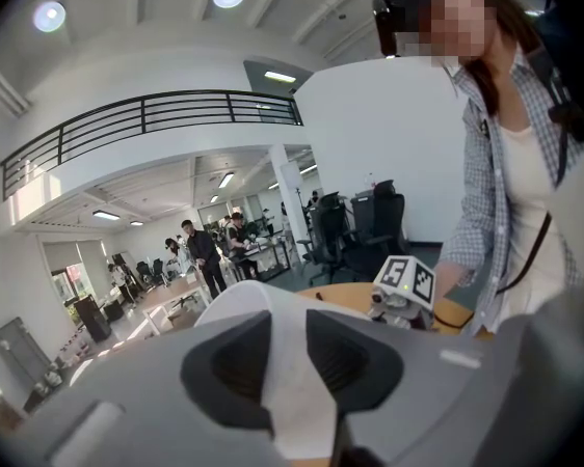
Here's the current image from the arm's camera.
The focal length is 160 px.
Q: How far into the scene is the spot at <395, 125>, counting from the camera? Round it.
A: 171 cm
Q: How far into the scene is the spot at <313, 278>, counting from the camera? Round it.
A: 212 cm
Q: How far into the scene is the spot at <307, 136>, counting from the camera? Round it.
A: 299 cm
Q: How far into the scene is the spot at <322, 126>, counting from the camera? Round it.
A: 261 cm
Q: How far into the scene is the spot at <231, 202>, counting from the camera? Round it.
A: 508 cm
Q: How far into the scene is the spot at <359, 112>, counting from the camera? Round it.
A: 201 cm
